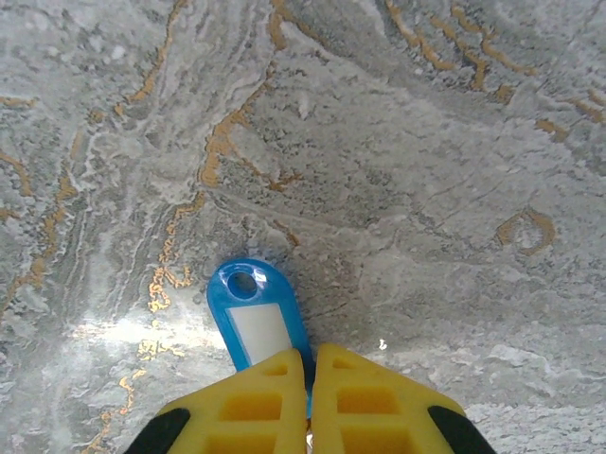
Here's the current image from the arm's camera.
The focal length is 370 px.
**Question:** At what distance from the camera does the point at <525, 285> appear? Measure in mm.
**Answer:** Around 94 millimetres.

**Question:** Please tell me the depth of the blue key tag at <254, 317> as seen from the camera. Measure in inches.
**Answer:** Around 3.6 inches.

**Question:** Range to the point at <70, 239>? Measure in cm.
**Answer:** Around 8.6 centimetres.

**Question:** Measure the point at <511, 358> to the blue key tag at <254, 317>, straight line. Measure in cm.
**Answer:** Around 7.3 centimetres.

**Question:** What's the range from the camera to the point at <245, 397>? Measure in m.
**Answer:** Around 0.072 metres.

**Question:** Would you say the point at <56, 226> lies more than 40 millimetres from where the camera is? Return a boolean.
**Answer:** True

